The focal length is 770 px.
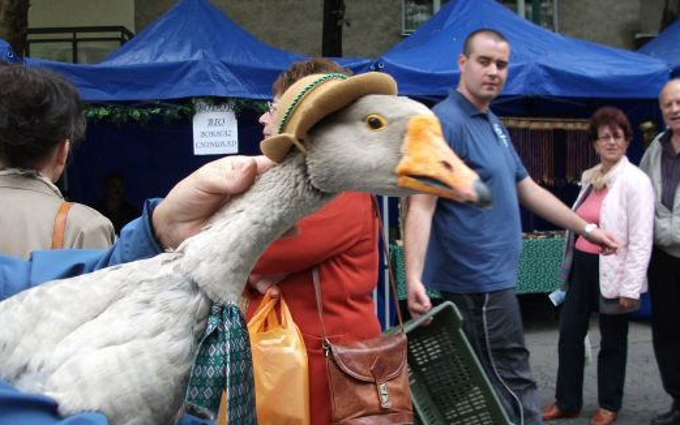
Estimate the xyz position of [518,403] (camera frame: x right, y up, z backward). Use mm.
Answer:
(764, -817, -3274)

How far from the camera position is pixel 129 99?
263 inches

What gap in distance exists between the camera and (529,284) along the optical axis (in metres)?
7.94

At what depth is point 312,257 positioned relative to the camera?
94.0 inches

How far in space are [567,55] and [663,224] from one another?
3.39 m

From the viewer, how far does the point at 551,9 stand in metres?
13.9

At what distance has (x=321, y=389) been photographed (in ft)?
8.02

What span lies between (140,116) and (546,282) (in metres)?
4.38

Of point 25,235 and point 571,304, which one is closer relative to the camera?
point 25,235

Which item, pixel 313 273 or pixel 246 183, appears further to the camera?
pixel 313 273

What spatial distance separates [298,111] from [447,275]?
83.2 inches

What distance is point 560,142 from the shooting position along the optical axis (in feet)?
30.0

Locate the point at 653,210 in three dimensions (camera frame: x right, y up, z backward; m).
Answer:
(1.92, 0.01, -4.72)

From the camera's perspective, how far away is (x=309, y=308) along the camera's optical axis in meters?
2.47

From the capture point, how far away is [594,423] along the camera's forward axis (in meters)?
4.95

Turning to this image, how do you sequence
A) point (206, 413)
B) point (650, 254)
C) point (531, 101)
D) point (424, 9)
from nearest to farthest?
point (206, 413) → point (650, 254) → point (531, 101) → point (424, 9)

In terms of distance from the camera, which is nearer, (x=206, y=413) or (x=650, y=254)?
(x=206, y=413)

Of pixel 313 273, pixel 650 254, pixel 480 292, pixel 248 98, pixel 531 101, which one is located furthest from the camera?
pixel 531 101

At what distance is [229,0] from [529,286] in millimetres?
7870

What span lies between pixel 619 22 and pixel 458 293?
1201 cm

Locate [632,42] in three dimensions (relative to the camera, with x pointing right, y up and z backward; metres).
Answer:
(5.22, 3.04, -13.81)

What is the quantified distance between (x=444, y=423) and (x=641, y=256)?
1.98 meters

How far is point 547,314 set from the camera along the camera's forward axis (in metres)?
8.93
